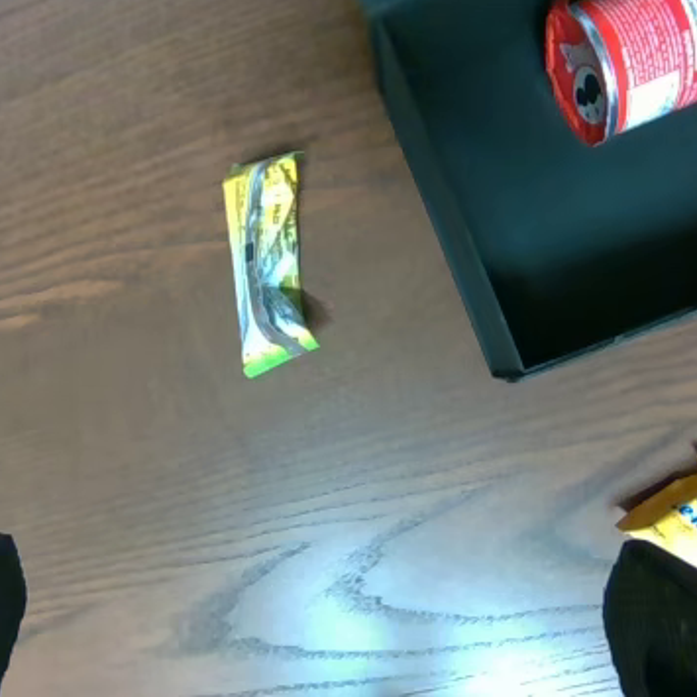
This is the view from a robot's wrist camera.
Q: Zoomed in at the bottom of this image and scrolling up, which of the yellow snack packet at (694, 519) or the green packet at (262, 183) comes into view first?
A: The yellow snack packet
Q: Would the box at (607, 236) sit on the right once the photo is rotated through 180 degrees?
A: No
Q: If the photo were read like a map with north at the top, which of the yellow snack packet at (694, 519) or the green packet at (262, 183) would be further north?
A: The green packet
